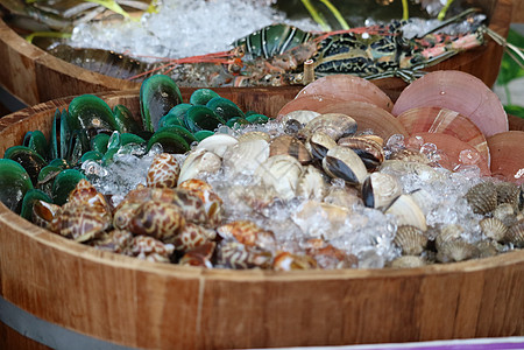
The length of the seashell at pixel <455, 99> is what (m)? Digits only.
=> 0.100
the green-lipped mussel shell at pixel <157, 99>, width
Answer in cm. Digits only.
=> 3.5
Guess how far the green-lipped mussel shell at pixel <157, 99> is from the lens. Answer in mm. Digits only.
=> 911
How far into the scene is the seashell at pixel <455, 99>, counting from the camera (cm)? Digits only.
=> 91.4
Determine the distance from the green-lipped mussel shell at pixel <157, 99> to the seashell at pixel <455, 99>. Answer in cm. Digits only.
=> 28.4
